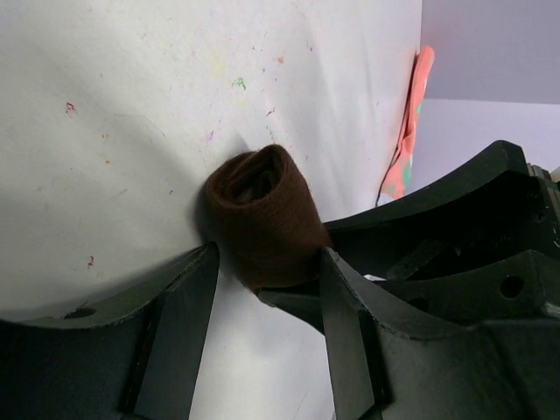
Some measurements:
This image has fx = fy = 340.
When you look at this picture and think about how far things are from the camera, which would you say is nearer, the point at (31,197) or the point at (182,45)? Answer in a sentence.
Of the point at (31,197) and the point at (182,45), the lower depth value goes to the point at (31,197).

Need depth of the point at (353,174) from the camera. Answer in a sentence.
In camera coordinates, the point at (353,174) has a depth of 36.2 cm.

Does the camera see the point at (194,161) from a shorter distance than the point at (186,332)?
no

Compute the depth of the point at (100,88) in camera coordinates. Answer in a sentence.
The point at (100,88) sits 9.1 cm from the camera.

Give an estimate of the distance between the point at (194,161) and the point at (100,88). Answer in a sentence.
From the point at (194,161) to the point at (100,88) it is 4.5 cm.

